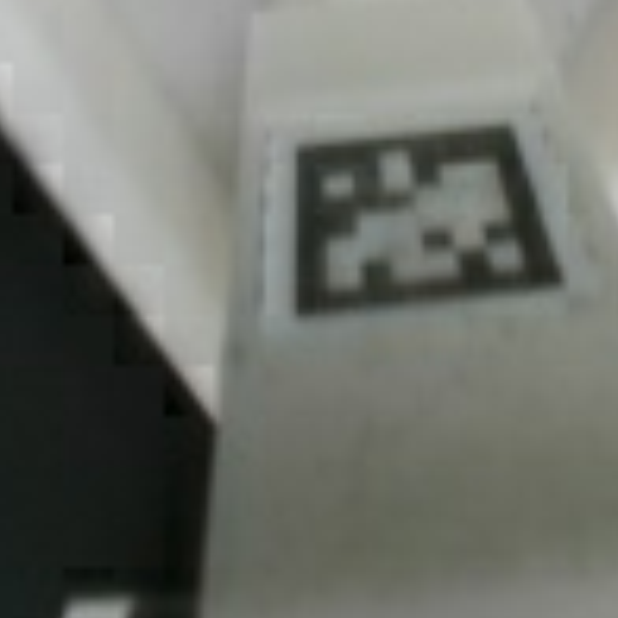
does pixel [53, 173] exceed 6 cm in distance from the camera
(Y/N) Y.
How far is pixel [34, 457] to pixel [53, 173]? Reply in plain English. Around 4.6 cm.
For my depth test, please say which of pixel [72, 148] and pixel [34, 457] is the farther object. Reply in plain English. Pixel [34, 457], it's more distant.
Camera distance of pixel [192, 331]? Reply in plain English. It's about 12.1 cm away.
what is distance of pixel [78, 167] to the camera
Reply in plain English. About 11.5 cm.
Give me the depth of pixel [160, 268]. Reply in plain English. Approximately 11.9 cm.
